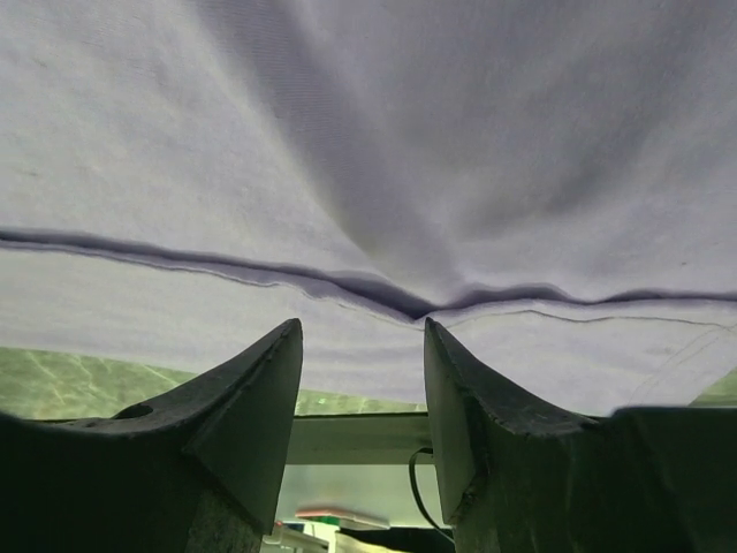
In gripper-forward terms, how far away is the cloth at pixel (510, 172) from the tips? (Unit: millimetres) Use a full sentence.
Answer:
For the fingertips to be even with the cloth at pixel (510, 172), the arm must advance 29 millimetres.
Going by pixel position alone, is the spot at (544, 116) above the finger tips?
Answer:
Yes.
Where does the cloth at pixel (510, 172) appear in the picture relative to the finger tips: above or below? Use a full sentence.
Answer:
In the picture, the cloth at pixel (510, 172) is above the finger tips.
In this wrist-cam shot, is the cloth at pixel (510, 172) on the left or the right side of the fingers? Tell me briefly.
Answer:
The cloth at pixel (510, 172) lies to the gripper's right.
